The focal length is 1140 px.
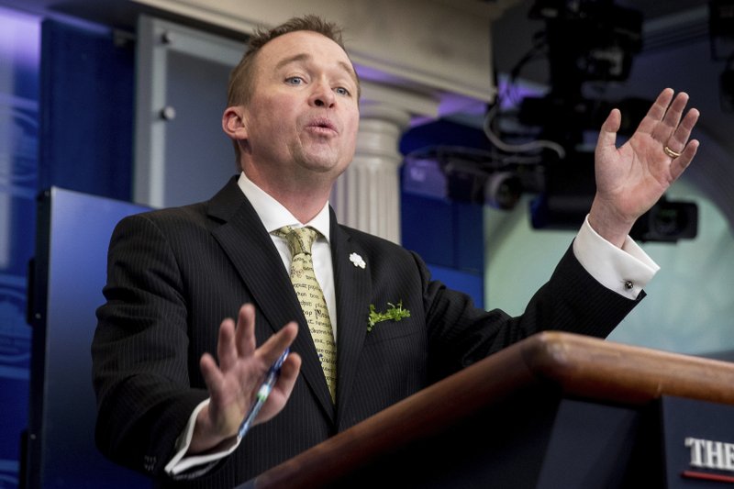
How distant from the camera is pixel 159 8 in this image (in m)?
3.95

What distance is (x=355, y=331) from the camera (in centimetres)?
168

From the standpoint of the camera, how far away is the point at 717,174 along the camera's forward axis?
6.81m

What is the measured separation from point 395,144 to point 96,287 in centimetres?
225

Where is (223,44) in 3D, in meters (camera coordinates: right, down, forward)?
(-0.53, -0.74, 4.21)

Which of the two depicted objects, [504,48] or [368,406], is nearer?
[368,406]

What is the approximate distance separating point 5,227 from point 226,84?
3.16 ft

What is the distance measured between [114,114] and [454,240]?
2719 mm

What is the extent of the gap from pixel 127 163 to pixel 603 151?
309cm

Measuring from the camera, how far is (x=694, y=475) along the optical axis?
2.91ft

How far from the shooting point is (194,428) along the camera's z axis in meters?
1.15

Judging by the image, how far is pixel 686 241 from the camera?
7.04 metres

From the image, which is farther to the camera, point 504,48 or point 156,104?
point 504,48

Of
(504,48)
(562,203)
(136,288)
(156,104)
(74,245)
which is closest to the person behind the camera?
(136,288)

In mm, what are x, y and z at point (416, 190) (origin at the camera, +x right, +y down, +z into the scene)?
(254, -280, 5902)

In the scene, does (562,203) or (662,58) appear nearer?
(562,203)

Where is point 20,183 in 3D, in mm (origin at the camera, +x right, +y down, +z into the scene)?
(-1287, -228, 4234)

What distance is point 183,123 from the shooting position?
408 cm

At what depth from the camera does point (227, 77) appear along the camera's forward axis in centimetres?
425

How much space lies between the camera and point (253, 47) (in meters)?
2.11

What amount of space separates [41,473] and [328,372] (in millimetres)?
1176

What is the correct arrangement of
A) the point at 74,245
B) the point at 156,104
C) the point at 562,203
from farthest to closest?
1. the point at 562,203
2. the point at 156,104
3. the point at 74,245

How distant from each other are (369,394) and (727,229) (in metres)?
5.56
